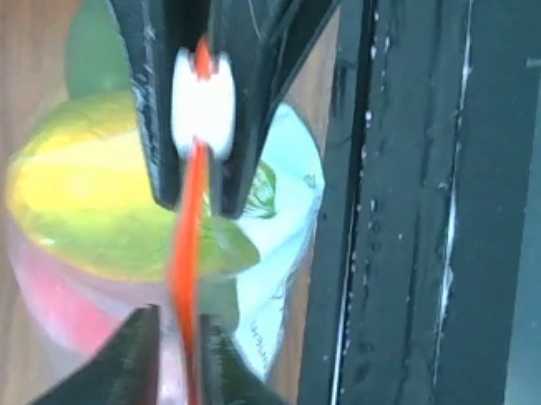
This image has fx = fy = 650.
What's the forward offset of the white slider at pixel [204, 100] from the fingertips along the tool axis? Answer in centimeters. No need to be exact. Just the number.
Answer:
2
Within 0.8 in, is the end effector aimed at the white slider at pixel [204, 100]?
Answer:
no
